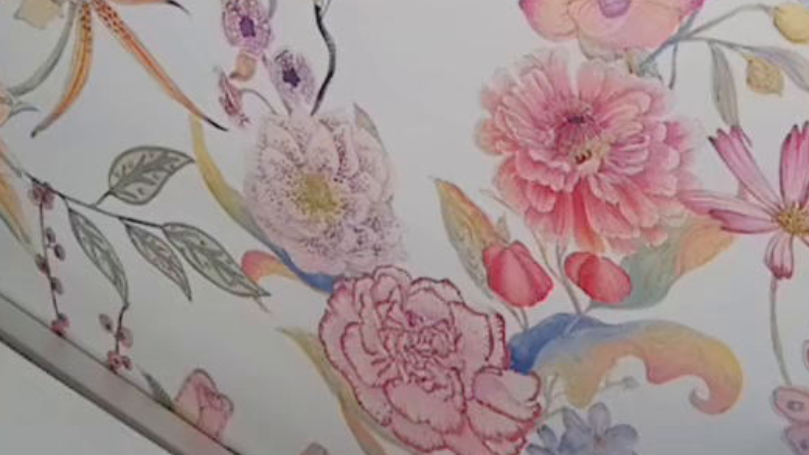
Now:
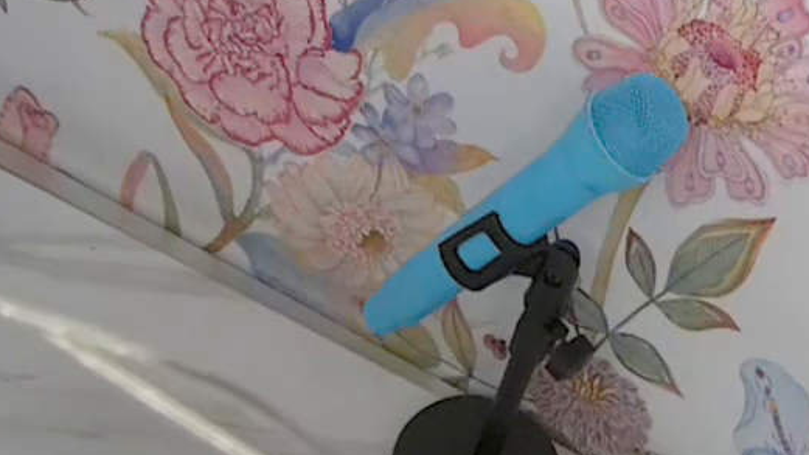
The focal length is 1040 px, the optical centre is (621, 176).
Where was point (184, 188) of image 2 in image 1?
out of view
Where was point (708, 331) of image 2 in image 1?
out of view
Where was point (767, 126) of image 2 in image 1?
out of view
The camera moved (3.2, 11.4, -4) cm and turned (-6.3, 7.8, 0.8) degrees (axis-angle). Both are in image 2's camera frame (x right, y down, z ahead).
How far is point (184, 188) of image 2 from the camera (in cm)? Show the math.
Same point in image 1: out of view, so can't triangulate
Depth by eye ≈ 73.4 cm
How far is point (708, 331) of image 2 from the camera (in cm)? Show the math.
Same point in image 1: out of view, so can't triangulate
Depth by eye ≈ 65.1 cm
